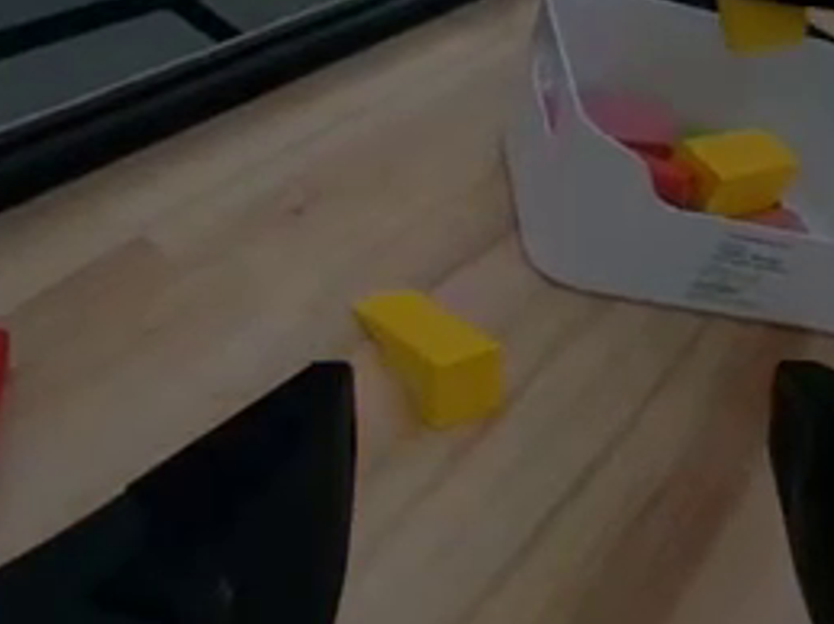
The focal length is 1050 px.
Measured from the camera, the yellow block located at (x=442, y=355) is 14.7 inches away.
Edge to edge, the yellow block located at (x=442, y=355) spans 1.3 inches.
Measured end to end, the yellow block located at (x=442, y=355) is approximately 2.3 inches.
